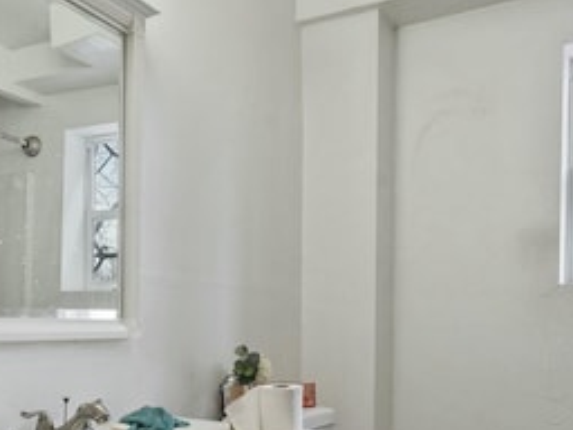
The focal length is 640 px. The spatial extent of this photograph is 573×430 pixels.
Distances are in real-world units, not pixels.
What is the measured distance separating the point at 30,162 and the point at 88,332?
400 millimetres

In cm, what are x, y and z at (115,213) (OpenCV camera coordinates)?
(-43, 0, 161)

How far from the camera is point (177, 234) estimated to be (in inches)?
72.7

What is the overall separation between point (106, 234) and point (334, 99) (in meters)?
1.26

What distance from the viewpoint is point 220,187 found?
2.07 meters

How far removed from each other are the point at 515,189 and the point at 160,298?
134cm

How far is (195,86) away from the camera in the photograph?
6.54 feet

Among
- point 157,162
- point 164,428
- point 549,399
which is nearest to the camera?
point 164,428

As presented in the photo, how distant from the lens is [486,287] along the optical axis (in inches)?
92.0

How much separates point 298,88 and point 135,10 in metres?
1.01

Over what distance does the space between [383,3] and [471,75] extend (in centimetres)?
41

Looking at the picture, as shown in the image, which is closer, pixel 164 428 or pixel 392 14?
pixel 164 428

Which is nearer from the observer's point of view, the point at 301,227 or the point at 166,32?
the point at 166,32

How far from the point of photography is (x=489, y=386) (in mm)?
2278

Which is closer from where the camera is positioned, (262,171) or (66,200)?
(66,200)

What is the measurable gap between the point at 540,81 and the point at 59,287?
1805 mm

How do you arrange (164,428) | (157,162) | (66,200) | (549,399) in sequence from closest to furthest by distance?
(164,428), (66,200), (157,162), (549,399)

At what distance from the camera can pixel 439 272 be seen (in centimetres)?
242

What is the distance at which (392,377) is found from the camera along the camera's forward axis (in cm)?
242

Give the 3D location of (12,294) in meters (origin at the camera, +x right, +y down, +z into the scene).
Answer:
(-0.58, 0.17, 1.31)

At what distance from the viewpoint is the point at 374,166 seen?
7.98ft

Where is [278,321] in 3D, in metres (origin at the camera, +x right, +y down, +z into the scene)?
(-0.03, 0.40, 2.31)

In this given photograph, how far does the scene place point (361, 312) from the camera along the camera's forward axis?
92.8 inches
